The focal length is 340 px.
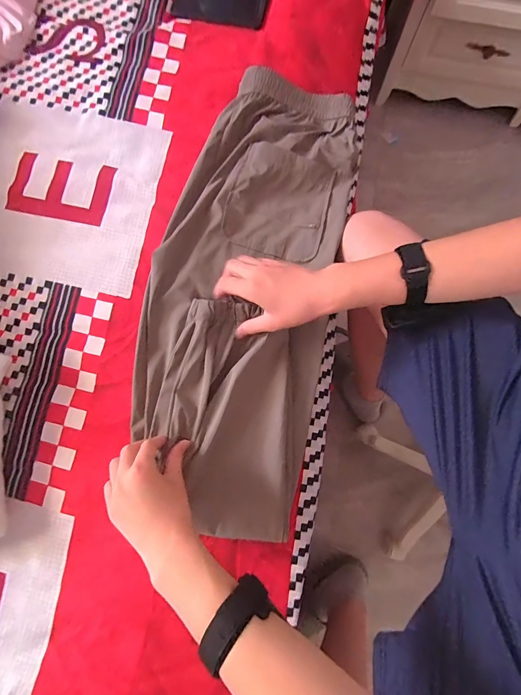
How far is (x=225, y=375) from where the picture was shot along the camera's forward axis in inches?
18.47

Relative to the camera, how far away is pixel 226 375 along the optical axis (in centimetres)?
46.9

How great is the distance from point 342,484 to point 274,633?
0.634 meters

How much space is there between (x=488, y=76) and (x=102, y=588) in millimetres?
1416

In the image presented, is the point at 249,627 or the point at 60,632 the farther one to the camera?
the point at 60,632

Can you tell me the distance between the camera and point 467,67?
919mm

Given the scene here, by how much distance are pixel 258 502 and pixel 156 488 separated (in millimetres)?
171

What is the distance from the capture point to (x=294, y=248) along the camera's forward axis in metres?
0.518

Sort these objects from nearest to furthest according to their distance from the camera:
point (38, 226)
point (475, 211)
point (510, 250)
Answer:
point (510, 250) < point (38, 226) < point (475, 211)

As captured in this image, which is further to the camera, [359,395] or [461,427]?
[359,395]

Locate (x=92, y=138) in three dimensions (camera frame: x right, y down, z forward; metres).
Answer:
(-0.277, -0.344, 0.560)

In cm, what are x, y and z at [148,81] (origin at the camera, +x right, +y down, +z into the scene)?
(-18.8, -44.7, 57.2)

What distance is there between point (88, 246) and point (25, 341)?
166 mm

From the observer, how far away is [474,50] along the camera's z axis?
87.1 centimetres

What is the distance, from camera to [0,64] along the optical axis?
58.3cm

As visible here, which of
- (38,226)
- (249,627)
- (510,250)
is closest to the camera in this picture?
(249,627)

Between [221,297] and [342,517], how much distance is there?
69.3cm

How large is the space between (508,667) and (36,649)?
0.522 metres

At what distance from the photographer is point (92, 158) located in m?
0.554

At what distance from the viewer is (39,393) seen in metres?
0.479

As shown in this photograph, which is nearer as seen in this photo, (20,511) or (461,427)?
(461,427)

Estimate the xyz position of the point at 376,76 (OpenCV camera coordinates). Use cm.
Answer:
(34.6, -81.1, 101.7)

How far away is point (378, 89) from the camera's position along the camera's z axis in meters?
1.055
